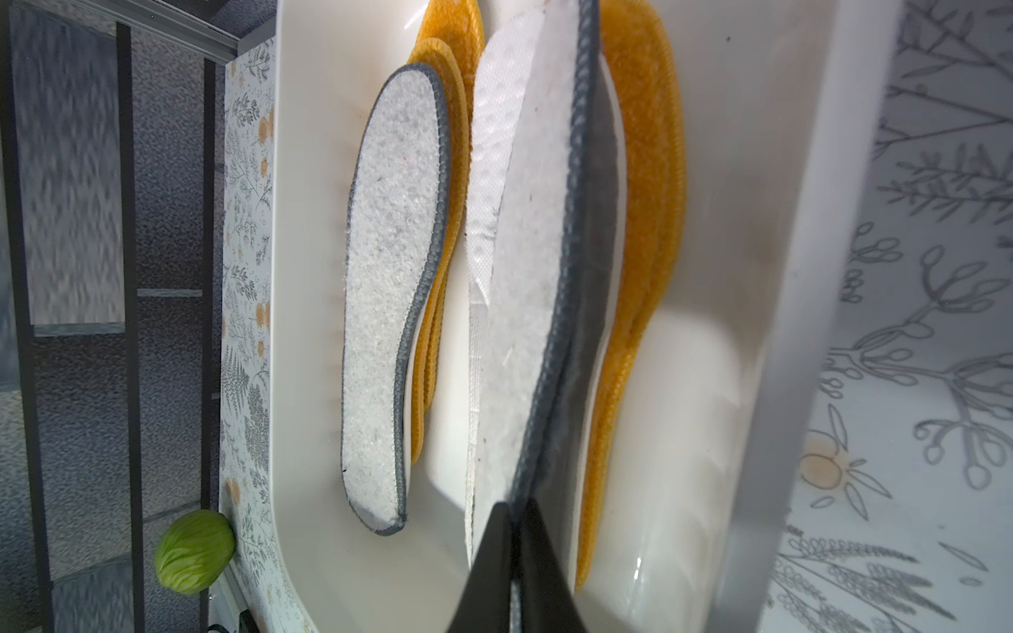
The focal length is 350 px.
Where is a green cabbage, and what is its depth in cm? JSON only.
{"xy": [195, 550], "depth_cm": 49.4}
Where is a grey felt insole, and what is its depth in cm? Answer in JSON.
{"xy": [402, 170], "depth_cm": 18.7}
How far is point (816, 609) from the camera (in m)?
0.116
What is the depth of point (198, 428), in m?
0.602
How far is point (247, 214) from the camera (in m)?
0.456
